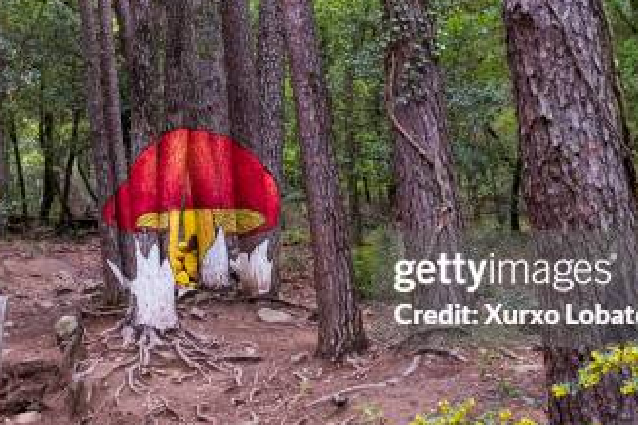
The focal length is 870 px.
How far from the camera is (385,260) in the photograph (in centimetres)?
1241

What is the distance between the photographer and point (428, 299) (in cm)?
790

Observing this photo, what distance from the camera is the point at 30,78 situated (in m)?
19.9

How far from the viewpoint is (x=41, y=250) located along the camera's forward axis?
802 inches

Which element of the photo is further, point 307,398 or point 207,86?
point 207,86

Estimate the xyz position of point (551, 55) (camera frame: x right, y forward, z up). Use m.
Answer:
(1.20, 4.55, 0.82)

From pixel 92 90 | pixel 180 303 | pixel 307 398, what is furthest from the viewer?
pixel 92 90

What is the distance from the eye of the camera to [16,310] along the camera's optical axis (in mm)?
13918

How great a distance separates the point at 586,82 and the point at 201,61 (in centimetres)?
786

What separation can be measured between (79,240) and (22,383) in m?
14.4

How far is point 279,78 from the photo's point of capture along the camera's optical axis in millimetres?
12653

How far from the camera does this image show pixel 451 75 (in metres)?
17.8

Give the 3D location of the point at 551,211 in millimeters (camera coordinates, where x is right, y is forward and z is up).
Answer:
(1192, 4572, 10)

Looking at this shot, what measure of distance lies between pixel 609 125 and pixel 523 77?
497 millimetres

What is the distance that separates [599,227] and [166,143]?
21.3 ft

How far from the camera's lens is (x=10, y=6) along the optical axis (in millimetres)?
20222

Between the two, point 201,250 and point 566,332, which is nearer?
point 566,332

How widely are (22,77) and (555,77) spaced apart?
17.5 metres

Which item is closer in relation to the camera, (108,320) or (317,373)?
(317,373)

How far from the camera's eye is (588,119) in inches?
178

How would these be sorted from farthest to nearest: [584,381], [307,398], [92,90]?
[92,90] > [307,398] > [584,381]

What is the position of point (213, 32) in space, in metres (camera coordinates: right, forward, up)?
(-1.48, 11.98, 2.53)

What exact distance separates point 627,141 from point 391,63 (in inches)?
135
